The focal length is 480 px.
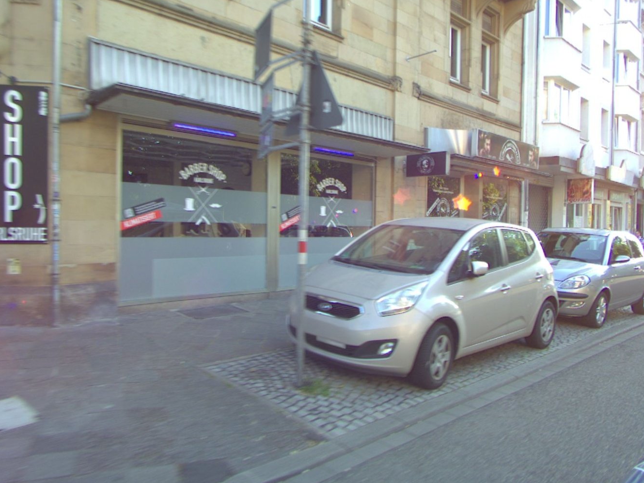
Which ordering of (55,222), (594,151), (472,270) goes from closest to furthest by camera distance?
(472,270) → (55,222) → (594,151)

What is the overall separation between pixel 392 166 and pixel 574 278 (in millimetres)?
4504

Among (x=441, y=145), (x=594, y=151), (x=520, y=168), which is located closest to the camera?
(x=441, y=145)

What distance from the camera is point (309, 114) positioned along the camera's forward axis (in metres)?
4.40

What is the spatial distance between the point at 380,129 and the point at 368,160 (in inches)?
28.0

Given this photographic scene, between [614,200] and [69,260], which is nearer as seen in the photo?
[69,260]

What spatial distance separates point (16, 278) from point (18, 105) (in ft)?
7.13

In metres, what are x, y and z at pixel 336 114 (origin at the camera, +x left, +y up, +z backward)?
(-0.11, 1.09, -4.28)

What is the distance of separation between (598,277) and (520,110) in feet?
31.2

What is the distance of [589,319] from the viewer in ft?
26.8

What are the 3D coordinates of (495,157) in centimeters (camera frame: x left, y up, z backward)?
(-432, 205, -1270)

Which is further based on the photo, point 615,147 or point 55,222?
point 615,147

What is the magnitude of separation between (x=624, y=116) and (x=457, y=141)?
1479 centimetres

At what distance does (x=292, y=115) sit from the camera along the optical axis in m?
4.68

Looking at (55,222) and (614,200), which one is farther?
(614,200)

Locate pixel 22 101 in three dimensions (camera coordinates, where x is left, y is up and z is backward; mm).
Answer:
(3866, 1749, -5766)

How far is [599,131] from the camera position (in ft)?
69.0

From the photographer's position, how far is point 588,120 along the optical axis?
66.9ft

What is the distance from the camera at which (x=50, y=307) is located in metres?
5.91

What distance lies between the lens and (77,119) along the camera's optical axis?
20.1 feet

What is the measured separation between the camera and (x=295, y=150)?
360 inches

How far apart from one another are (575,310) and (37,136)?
820 cm

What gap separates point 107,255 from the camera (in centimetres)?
651
